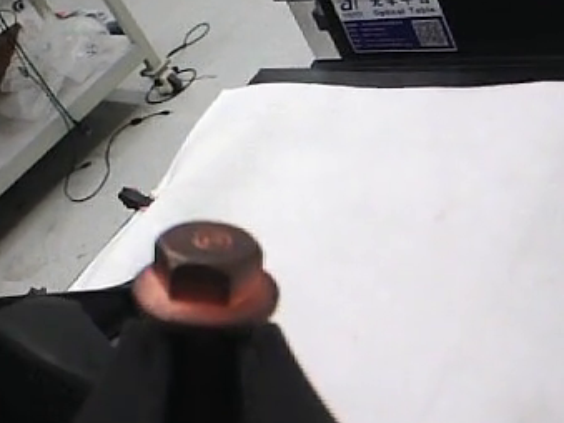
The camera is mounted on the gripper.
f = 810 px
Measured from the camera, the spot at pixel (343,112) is 68.6cm away.
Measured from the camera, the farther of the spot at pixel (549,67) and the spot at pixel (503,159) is the spot at pixel (549,67).
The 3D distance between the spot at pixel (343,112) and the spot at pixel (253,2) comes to 202.8cm.
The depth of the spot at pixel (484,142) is 58.2cm.
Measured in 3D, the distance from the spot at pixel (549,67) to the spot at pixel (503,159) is 12.8cm.
